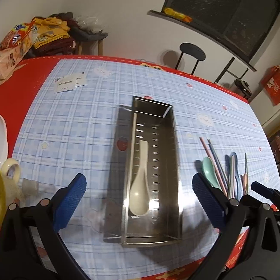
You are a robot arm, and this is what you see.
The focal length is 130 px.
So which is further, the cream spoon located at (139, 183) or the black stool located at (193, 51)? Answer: black stool
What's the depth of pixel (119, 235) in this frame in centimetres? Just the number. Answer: 18
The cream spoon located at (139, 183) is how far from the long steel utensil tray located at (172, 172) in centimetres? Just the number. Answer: 7
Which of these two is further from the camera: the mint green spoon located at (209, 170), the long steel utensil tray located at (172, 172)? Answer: mint green spoon
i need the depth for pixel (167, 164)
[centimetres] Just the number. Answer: 26
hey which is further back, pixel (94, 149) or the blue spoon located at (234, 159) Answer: blue spoon located at (234, 159)
